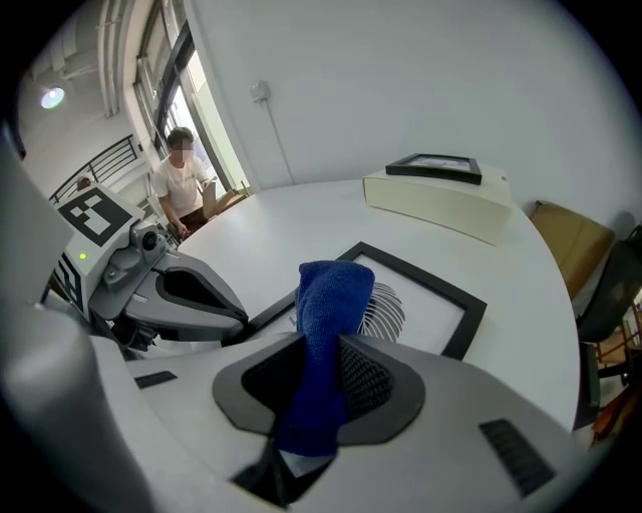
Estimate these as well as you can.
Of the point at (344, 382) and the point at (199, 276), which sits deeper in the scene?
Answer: the point at (199, 276)
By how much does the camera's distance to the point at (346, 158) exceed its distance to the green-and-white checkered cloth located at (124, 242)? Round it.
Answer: There isn't a green-and-white checkered cloth in this view.
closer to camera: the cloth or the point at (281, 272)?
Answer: the cloth
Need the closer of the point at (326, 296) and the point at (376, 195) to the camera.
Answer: the point at (326, 296)
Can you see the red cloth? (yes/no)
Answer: no
